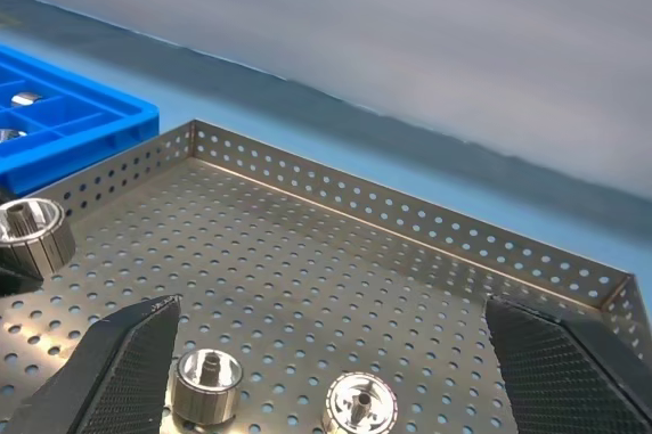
- Could you tell me the width of the metal roller at (27,230)? Report lengths in meters. Leave out the unit.
= 0.037
- Estimate the camera's range to the metal roller at (27,230). Report lengths in meters. Leave out the unit.
= 0.199
